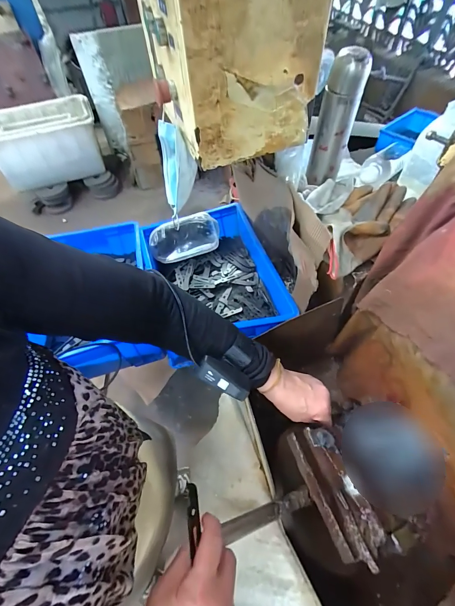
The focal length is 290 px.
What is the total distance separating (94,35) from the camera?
66.12 inches

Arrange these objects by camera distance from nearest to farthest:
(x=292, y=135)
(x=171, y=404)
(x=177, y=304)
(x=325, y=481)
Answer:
(x=177, y=304), (x=325, y=481), (x=292, y=135), (x=171, y=404)

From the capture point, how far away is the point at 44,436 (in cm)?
21.1

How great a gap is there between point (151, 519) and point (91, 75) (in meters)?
2.393

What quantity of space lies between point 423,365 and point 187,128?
49.9 centimetres

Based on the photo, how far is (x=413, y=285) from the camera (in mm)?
389

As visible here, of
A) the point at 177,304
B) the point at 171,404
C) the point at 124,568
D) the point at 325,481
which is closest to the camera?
the point at 124,568

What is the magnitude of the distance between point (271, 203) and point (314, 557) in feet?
2.267

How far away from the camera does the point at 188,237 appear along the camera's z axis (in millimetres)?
826

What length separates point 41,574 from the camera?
18.2 cm

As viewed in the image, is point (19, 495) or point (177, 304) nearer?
point (19, 495)

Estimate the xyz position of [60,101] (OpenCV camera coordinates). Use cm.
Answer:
(-109.1, -131.7, 191.7)

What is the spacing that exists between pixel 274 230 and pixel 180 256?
293mm

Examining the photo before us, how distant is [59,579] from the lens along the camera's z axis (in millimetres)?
188

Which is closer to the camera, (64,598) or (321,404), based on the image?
(64,598)

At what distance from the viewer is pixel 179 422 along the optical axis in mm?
1237

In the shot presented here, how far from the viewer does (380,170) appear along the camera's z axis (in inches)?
23.72

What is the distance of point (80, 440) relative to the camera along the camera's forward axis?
0.727 feet

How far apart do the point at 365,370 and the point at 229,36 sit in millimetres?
533

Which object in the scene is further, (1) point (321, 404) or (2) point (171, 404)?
(2) point (171, 404)

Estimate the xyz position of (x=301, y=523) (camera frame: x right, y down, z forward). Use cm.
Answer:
(9.8, 29.1, 38.7)

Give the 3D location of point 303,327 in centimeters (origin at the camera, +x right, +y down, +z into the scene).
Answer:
(13.5, 4.4, 52.3)

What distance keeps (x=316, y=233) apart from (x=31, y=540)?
0.497 meters
